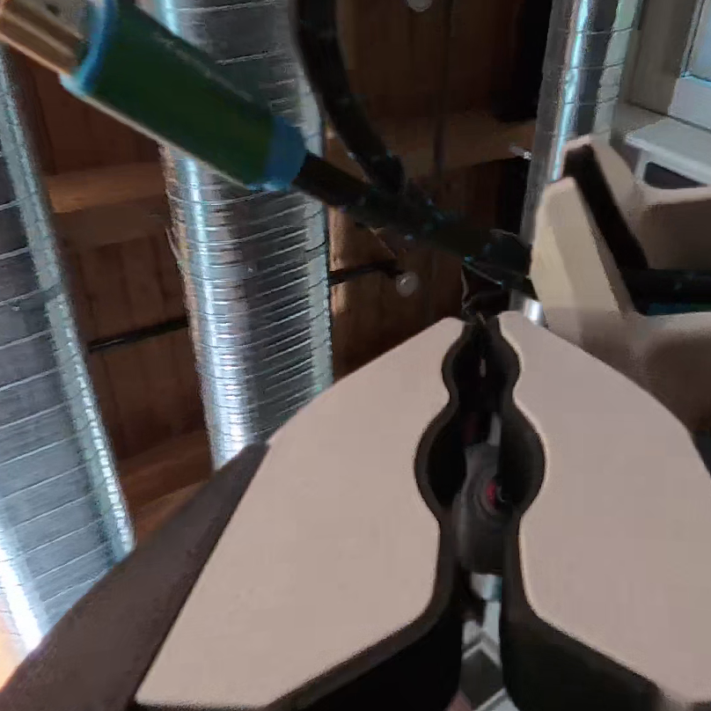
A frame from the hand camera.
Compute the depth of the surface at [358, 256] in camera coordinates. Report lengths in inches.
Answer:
129.5 inches
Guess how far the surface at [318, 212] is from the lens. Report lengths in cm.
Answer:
225.7 centimeters
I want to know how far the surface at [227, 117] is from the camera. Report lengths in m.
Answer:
0.103 meters
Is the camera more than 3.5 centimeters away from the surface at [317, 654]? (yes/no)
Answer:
yes
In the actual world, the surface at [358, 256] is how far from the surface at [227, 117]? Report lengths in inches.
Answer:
126.5 inches
